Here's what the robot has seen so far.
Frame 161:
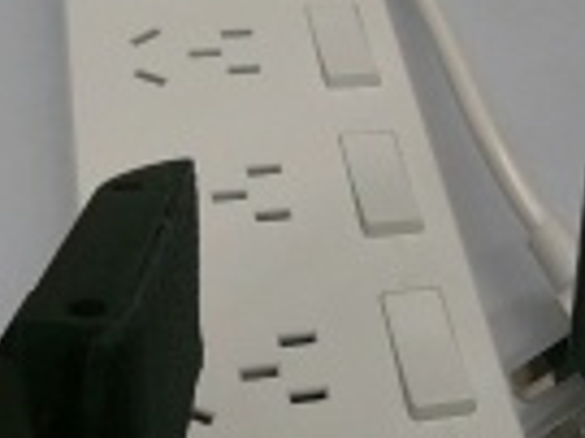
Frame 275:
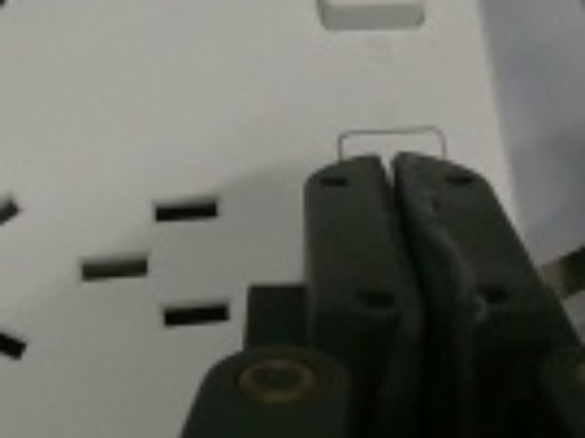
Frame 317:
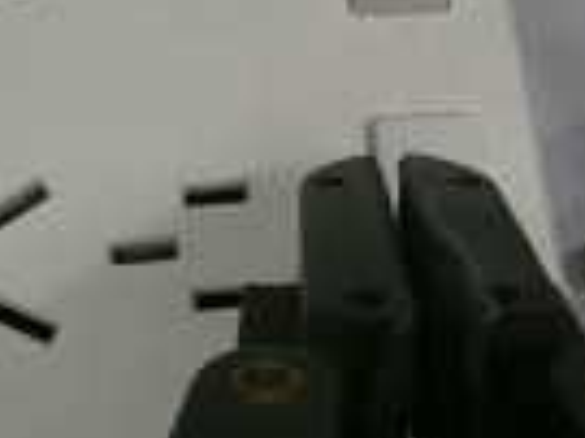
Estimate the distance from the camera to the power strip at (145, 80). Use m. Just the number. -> 0.117
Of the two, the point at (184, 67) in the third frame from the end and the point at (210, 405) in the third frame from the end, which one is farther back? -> point at (184, 67) in the third frame from the end
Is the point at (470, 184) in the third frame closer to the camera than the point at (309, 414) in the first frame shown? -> yes
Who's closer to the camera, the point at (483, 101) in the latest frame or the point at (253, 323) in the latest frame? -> point at (253, 323) in the latest frame
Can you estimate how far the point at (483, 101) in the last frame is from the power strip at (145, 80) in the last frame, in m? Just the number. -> 0.043
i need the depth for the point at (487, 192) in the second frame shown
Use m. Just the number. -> 0.092
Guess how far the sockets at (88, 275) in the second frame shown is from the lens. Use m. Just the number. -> 0.113
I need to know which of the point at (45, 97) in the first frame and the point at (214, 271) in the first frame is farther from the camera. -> point at (45, 97) in the first frame
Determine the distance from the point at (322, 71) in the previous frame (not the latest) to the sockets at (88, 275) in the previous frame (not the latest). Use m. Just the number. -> 0.039
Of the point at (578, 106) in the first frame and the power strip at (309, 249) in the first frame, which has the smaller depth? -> power strip at (309, 249) in the first frame
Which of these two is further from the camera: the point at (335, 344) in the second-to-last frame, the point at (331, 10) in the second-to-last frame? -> point at (331, 10) in the second-to-last frame
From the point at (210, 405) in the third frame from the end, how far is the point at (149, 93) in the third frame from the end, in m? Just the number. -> 0.083
